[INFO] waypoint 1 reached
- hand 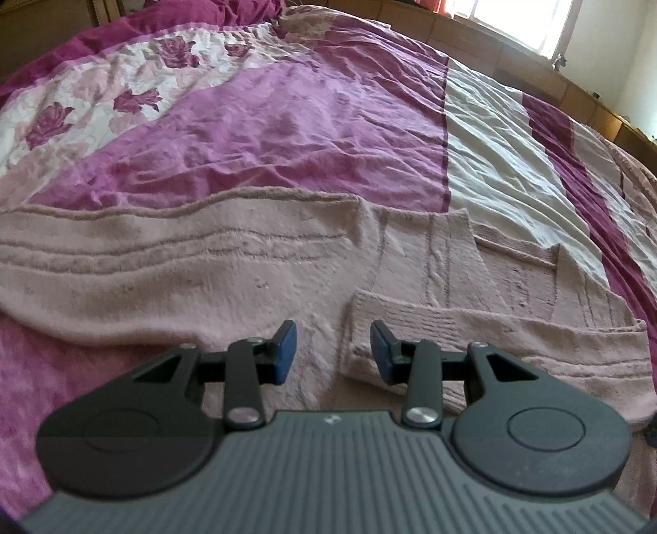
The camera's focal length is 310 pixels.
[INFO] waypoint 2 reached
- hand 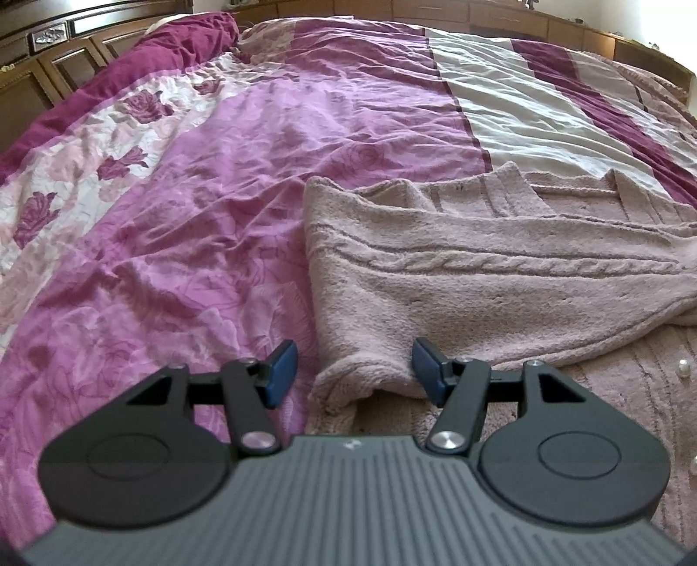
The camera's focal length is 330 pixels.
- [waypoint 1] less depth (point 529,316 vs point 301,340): Point 301,340.
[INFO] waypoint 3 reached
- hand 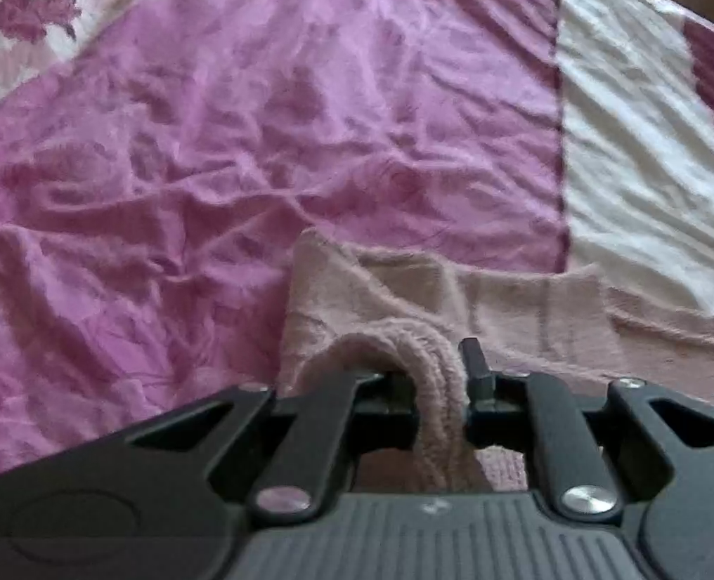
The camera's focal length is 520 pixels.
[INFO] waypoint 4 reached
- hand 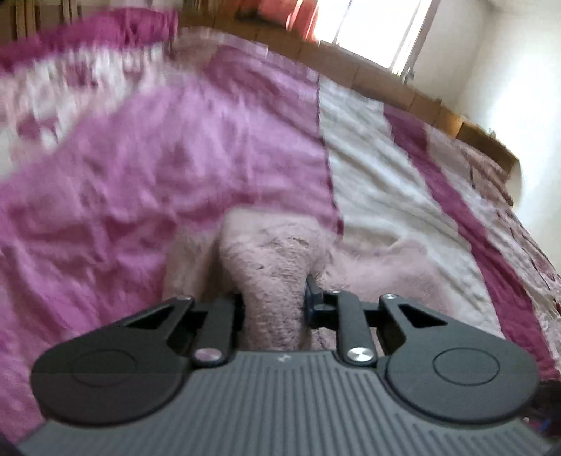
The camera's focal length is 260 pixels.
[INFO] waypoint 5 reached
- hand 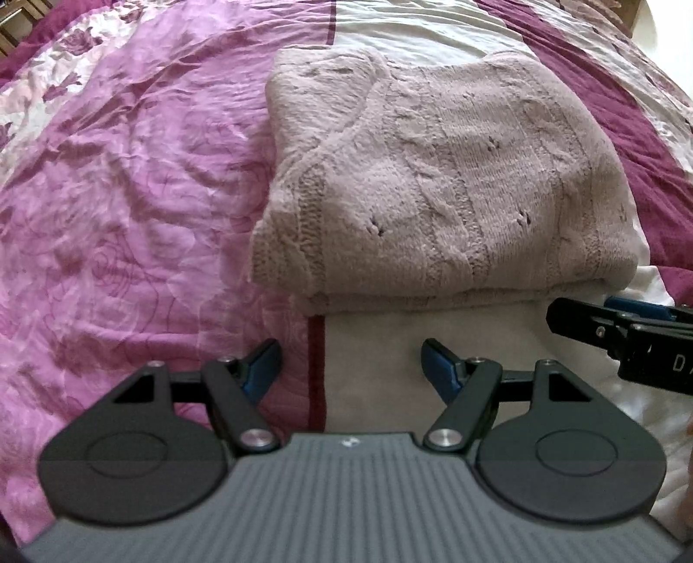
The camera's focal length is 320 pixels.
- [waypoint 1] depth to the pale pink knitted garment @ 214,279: 19 centimeters.
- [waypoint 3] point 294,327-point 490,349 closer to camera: Point 294,327.
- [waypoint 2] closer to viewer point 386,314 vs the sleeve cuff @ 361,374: The sleeve cuff @ 361,374.
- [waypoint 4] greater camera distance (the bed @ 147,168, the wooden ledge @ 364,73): The wooden ledge.
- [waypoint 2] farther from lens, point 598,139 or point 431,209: Point 598,139.
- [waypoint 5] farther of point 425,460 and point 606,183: Point 606,183.
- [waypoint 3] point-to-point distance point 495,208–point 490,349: 13 centimeters.
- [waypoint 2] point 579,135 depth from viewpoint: 38 centimeters.
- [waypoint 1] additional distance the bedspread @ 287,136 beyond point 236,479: 32 centimeters.
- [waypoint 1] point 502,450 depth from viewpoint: 4 centimeters.
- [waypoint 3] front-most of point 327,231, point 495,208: Point 327,231.
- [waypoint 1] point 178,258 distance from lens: 19 centimeters.
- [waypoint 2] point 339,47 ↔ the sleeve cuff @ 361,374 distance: 86 centimeters.
